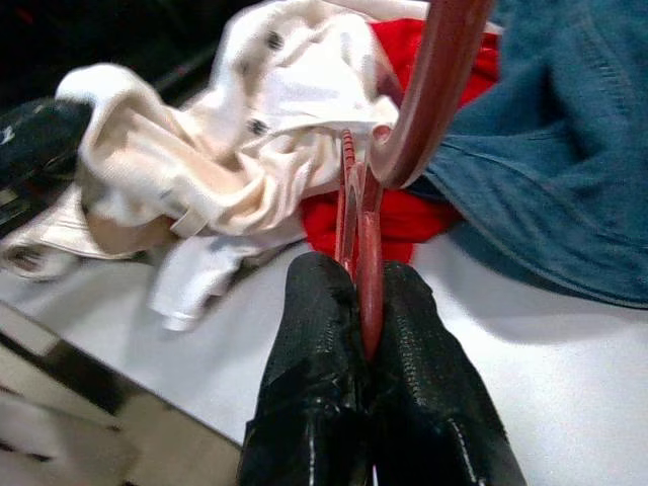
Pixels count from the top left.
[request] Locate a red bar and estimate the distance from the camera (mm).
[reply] <424, 91>, 50 millimetres
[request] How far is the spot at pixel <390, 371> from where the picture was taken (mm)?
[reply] 62
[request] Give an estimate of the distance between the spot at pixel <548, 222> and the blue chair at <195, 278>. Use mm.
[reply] blue chair not visible
